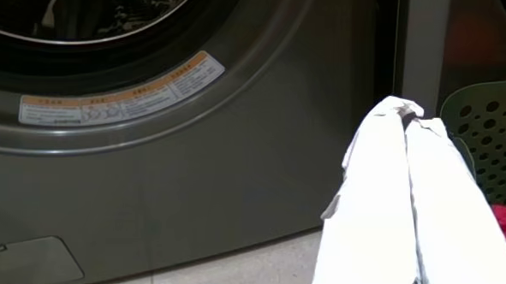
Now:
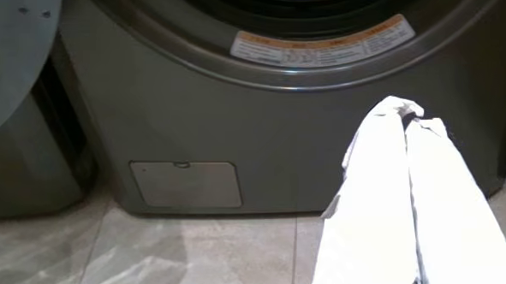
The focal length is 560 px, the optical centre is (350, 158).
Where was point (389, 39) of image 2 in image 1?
[199, 78]
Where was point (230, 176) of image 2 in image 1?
[61, 249]
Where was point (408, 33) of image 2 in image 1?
[218, 69]
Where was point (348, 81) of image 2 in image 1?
[167, 128]
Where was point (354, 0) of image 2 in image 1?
[152, 41]
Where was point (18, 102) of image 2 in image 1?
out of view
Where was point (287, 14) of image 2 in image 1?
[76, 68]
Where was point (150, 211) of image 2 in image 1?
out of view
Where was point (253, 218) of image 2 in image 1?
out of view
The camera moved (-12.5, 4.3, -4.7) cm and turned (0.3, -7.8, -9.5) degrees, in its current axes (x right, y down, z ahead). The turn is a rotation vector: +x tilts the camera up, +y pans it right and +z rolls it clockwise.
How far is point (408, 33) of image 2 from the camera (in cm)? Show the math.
Match in image 1: (218, 69)
Lens distortion: small
With the camera's turn undone = (218, 69) rotated by (-0.3, 7.8, 9.5) degrees = (312, 60)
Disparity in x = 312 - 408 = -96 px
Pixels from centre = 312 - 350 = -38 px
Depth = (focal length * move right - pixels from centre * move ahead) / disparity = (560 * (-12.5) - (-38) * (-4.7)) / (-96) = (-7000 - 178.6) / (-96) = -7178.6 / (-96) = 74.8 cm
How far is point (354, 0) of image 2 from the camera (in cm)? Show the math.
Match in image 1: (152, 41)
Lens distortion: small
With the camera's turn undone = (152, 41) rotated by (-0.3, 7.8, 9.5) degrees = (255, 24)
Disparity in x = 255 - 354 = -99 px
Pixels from centre = 255 - 350 = -95 px
Depth = (focal length * move right - pixels from centre * move ahead) / disparity = (560 * (-12.5) - (-95) * (-4.7)) / (-99) = (-7000 - 446.5) / (-99) = -7446.5 / (-99) = 75.2 cm
